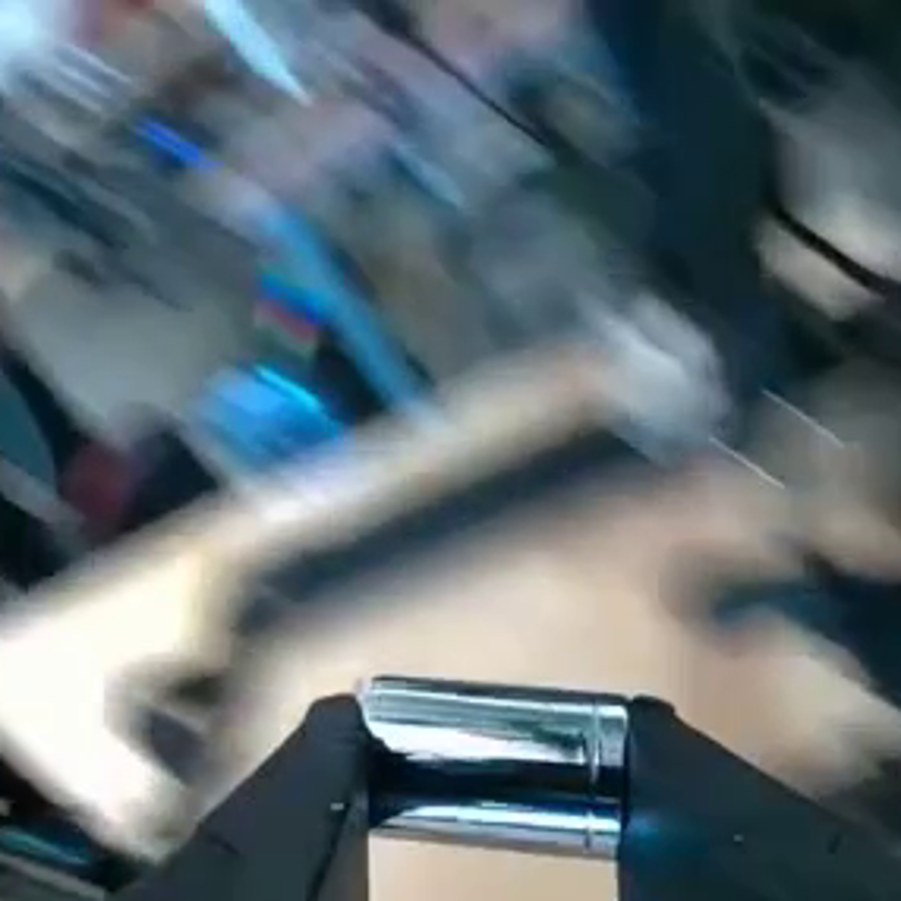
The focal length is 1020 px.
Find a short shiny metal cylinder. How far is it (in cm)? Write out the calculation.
Location: (502, 757)
Edge pixels: (483, 846), (497, 686)
Apparent span = √((497 − 483)² + (846 − 686)²) = 161 px
Real span ≈ 1.5 cm
Depth = focal length × real span ÷ apparent span = 1020 × 1.5 ÷ 161 = 9.5 cm
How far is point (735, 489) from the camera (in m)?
0.530
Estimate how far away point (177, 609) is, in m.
0.779
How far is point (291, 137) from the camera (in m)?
1.816
